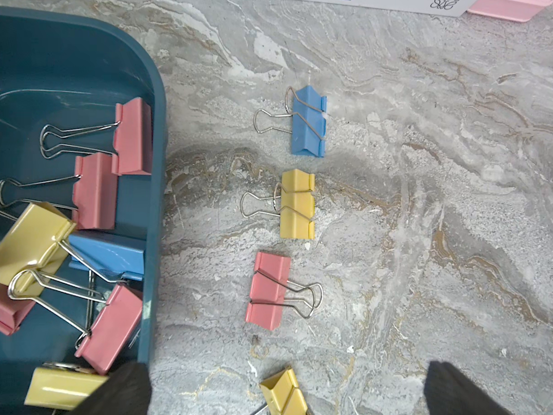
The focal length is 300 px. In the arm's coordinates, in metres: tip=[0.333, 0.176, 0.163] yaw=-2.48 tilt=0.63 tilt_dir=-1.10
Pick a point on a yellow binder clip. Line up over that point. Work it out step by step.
Yellow binder clip: pixel (285, 406)
Where the gripper would land: (267, 307)
Offset right in the picture ≈ 0.014 m
Offset up in the picture ≈ -0.065 m
Picture right, in the arm's axes = (cos(yaw), sin(yaw)) = (cos(-2.48), sin(-2.48)) = (-0.789, -0.614)
Picture up, in the arm's axes = (-sin(yaw), cos(yaw)) = (0.614, -0.789)
Move = offset right × picture right + offset up × picture up = 0.014 × (-0.789, -0.614) + (-0.065) × (0.614, -0.789) = (-0.051, 0.043) m
New position = tip + move = (0.333, 0.176) + (-0.051, 0.043) = (0.282, 0.219) m
Length of the move = √((-0.051)² + 0.043²) = 0.067 m
Already lined up (within 0.02 m)? 0.067 ≥ 0.02, so no
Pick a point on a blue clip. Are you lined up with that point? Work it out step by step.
Blue clip: pixel (115, 254)
Where the gripper would land: (267, 307)
Offset right in the picture ≈ -0.108 m
Offset up in the picture ≈ 0.036 m
Picture right, in the arm's axes = (cos(yaw), sin(yaw)) = (cos(-2.48), sin(-2.48)) = (-0.789, -0.614)
Picture up, in the arm's axes = (-sin(yaw), cos(yaw)) = (0.614, -0.789)
Move = offset right × picture right + offset up × picture up = -0.108 × (-0.789, -0.614) + 0.036 × (0.614, -0.789) = (0.107, 0.038) m
New position = tip + move = (0.333, 0.176) + (0.107, 0.038) = (0.440, 0.214) m
Length of the move = √(0.107² + 0.038²) = 0.114 m
Lined up (within 0.02 m)? 0.114 ≥ 0.02, so no
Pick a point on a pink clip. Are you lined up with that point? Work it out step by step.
Pink clip: pixel (115, 324)
Where the gripper would land: (267, 307)
Offset right in the picture ≈ -0.104 m
Offset up in the picture ≈ -0.008 m
Picture right, in the arm's axes = (cos(yaw), sin(yaw)) = (cos(-2.48), sin(-2.48)) = (-0.789, -0.614)
Picture up, in the arm's axes = (-sin(yaw), cos(yaw)) = (0.614, -0.789)
Move = offset right × picture right + offset up × picture up = -0.104 × (-0.789, -0.614) + (-0.008) × (0.614, -0.789) = (0.077, 0.070) m
New position = tip + move = (0.333, 0.176) + (0.077, 0.070) = (0.410, 0.246) m
Length of the move = √(0.077² + 0.070²) = 0.104 m
Lined up (within 0.02 m)? 0.104 ≥ 0.02, so no
